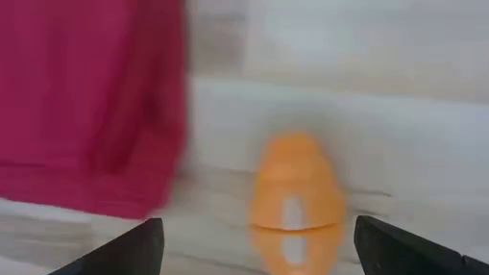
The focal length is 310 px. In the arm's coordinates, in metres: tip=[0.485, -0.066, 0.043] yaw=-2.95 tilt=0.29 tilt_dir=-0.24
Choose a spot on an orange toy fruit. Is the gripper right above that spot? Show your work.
Orange toy fruit: pixel (299, 201)
Going straight down, the gripper lands at: (270, 205)
Offset right in the picture: about 0.012 m
Offset up in the picture: about 0.003 m
Picture right, in the arm's axes = (cos(yaw), sin(yaw)) = (cos(-2.95), sin(-2.95)) = (-0.982, -0.190)
Picture up, in the arm's axes = (-sin(yaw), cos(yaw)) = (0.190, -0.982)
Move = offset right * picture right + offset up * picture up = 0.012 * (-0.982, -0.190) + 0.003 * (0.190, -0.982) = (-0.011, -0.005) m
New position = tip + move = (0.485, -0.066) + (-0.011, -0.005) = (0.474, -0.071) m
Length of the move = sqrt((-0.011)^2 + (-0.005)^2) = 0.012 m
Lined up (within 0.02 m)? 0.012 < 0.02, so yes
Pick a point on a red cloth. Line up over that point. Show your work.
Red cloth: pixel (53, 73)
Going straight down, the gripper lands at: (270, 205)
Offset right in the picture: about -0.120 m
Offset up in the picture: about 0.056 m
Picture right, in the arm's axes = (cos(yaw), sin(yaw)) = (cos(-2.95), sin(-2.95)) = (-0.982, -0.190)
Picture up, in the arm's axes = (-sin(yaw), cos(yaw)) = (0.190, -0.982)
Move = offset right * picture right + offset up * picture up = -0.120 * (-0.982, -0.190) + 0.056 * (0.190, -0.982) = (0.128, -0.032) m
New position = tip + move = (0.485, -0.066) + (0.128, -0.032) = (0.613, -0.098) m
Length of the move = sqrt(0.128^2 + (-0.032)^2) = 0.132 m
Lined up before the move (within 0.02 m)? 0.132 >= 0.02, so no
